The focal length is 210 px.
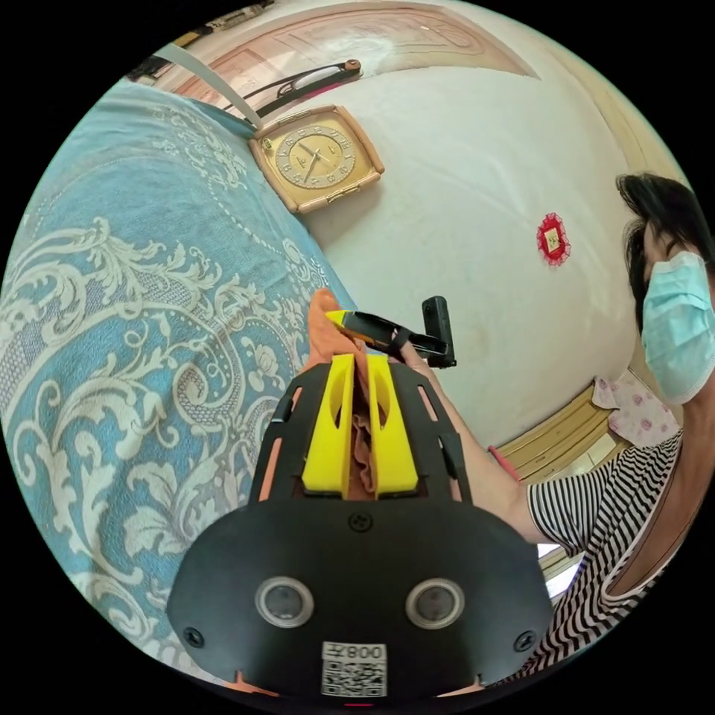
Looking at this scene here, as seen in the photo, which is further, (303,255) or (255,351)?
(303,255)

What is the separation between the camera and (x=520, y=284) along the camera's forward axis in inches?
47.32

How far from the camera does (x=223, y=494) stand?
136 millimetres

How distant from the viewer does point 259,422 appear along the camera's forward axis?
0.737 ft

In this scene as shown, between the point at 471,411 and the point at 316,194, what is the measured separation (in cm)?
207.5

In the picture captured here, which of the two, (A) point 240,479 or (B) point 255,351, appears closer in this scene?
(A) point 240,479

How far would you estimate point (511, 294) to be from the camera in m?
1.243

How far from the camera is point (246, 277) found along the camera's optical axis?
1.054 feet

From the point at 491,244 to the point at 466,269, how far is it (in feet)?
0.843

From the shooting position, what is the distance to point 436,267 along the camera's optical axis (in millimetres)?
1159

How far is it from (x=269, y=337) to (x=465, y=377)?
1646 millimetres

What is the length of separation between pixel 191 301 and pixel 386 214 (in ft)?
3.799

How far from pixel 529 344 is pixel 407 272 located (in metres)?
1.288

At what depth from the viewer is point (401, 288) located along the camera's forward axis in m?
1.222

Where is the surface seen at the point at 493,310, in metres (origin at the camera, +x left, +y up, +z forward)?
(-0.972, 0.388, 1.313)

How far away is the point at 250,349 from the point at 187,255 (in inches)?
6.40

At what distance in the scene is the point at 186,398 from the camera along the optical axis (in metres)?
0.147

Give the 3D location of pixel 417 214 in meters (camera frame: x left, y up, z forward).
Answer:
(-0.331, 0.855, 0.989)

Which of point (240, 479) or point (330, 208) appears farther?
point (330, 208)

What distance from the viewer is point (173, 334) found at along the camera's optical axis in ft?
0.502

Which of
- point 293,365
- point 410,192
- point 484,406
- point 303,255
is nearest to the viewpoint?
point 293,365

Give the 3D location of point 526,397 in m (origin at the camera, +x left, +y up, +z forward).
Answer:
(-1.798, -0.352, 1.810)

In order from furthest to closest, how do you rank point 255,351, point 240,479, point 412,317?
point 412,317
point 255,351
point 240,479
